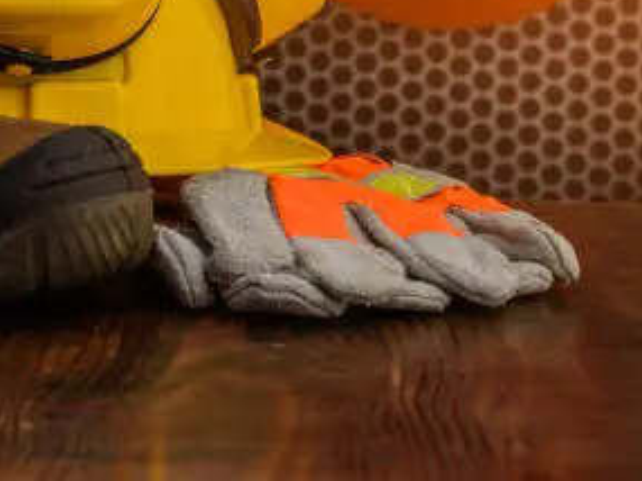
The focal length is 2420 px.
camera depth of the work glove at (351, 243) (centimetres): 108.0
